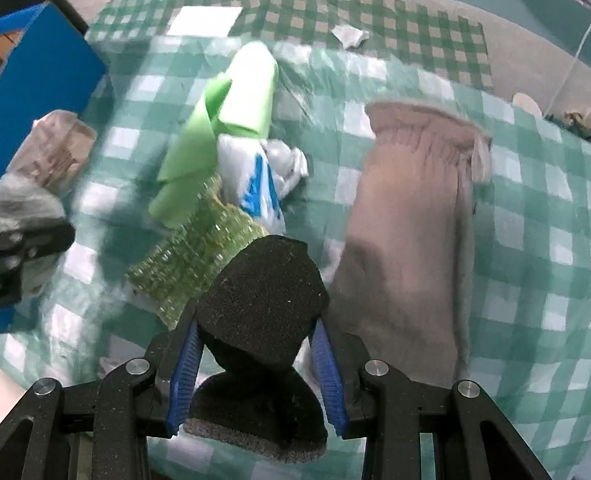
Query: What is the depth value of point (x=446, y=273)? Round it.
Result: 18 centimeters
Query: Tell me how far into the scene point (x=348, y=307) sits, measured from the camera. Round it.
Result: 18 centimeters
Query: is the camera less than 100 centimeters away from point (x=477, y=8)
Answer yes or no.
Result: yes
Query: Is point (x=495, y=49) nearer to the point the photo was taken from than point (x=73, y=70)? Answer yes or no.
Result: no
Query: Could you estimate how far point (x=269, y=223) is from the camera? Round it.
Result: 19 centimeters
